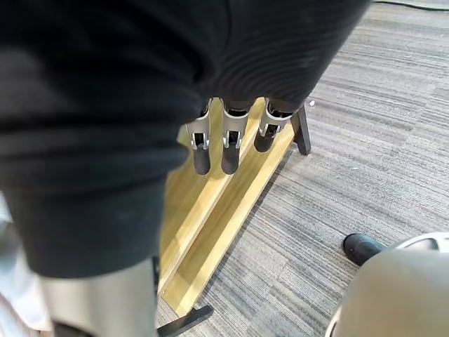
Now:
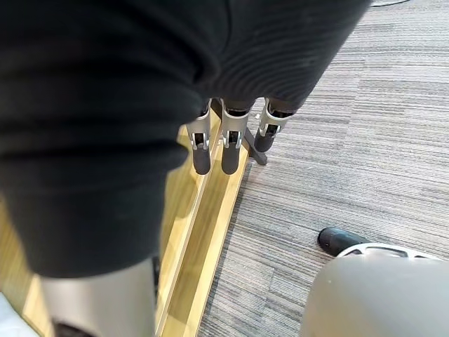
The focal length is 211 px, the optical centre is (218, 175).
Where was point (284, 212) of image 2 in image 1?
[313, 207]
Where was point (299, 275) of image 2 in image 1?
[312, 273]
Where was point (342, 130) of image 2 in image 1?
[401, 137]
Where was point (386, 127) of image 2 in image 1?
out of view
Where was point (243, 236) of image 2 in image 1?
[264, 220]
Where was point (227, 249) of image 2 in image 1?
[245, 229]
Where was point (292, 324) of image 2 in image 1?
[292, 317]
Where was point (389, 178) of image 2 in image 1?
[439, 198]
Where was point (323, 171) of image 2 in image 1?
[368, 175]
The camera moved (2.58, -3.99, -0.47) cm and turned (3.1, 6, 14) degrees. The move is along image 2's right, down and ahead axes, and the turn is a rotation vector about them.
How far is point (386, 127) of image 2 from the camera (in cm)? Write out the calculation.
In image 1: out of view, so can't triangulate
Depth ≈ 48.9 cm
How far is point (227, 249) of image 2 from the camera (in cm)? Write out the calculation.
In image 1: (245, 229)
Lens distortion: small
Corrected for the turn = (245, 229) rotated by (-3.1, -6, -14) degrees = (237, 235)
Parallax in y = 235 − 249 = -14 px
Pixels from centre = 235 − 175 = 60 px
Depth = (focal length × move down − pixels from centre × move ahead) / parallax = (211 × (-3.99) − 60 × (-0.47)) / (-14) = (-841.89 − (-28.2)) / (-14) = -813.69 / (-14) = 58.1 cm
